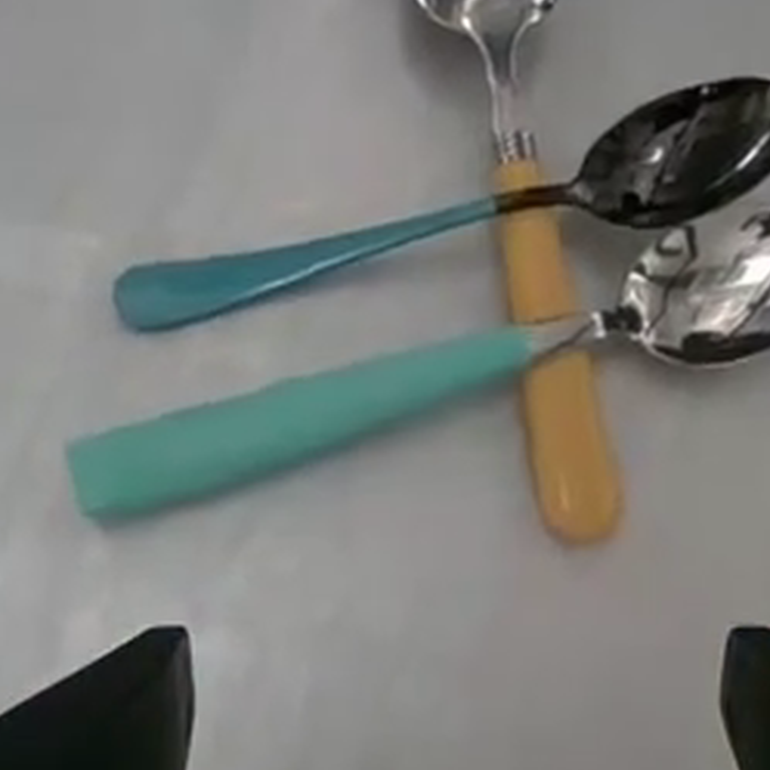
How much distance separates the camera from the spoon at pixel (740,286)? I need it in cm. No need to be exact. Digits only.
24
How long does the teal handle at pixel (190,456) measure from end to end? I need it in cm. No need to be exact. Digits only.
11
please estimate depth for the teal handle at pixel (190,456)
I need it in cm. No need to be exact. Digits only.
24
